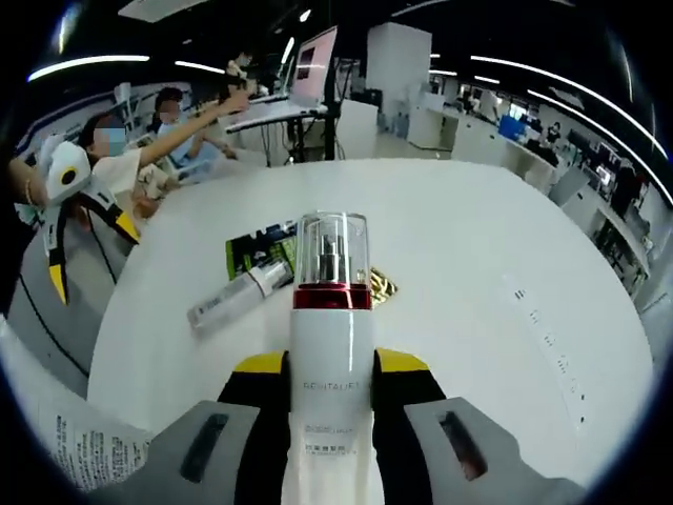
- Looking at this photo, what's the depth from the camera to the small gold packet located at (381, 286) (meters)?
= 0.244
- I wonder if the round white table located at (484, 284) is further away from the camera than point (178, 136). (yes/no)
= no
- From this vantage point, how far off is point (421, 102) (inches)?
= 104.0
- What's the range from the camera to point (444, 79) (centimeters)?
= 321.1
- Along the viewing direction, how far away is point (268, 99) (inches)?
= 39.8
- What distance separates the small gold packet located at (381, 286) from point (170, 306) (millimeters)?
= 259
